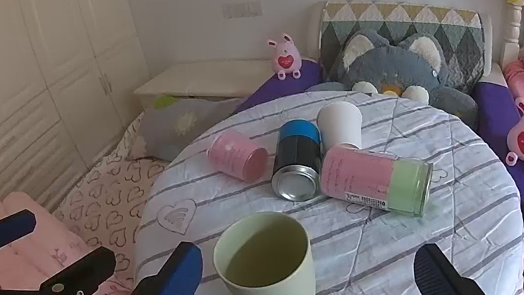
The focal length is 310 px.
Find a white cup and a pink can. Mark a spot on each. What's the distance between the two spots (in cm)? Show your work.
White cup: at (339, 123), depth ≈ 43.5 cm
Pink can: at (238, 161), depth ≈ 41.5 cm
Difference in the image plane ≈ 15.2 cm
Depth difference = 43.5 - 41.5 = 2.0 cm
Total distance = √(difference in the image plane² + depth difference²) = √(15.2² + 2.0²) = 15.3 cm
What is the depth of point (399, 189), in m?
0.331
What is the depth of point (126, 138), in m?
1.464
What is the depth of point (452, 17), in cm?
98.4
